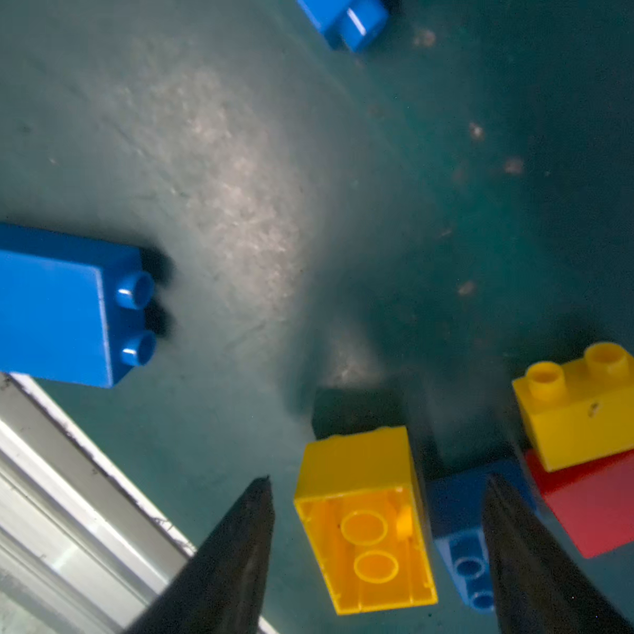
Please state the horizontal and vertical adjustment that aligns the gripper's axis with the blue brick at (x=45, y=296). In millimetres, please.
In gripper coordinates, pointing the fingers straight at the blue brick at (x=45, y=296) calls for a shift of 74 mm to the left and 50 mm up.
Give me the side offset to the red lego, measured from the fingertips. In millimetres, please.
74 mm to the right, roughly.
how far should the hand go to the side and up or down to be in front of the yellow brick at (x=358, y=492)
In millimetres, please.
Move 1 mm to the left and 2 mm up.
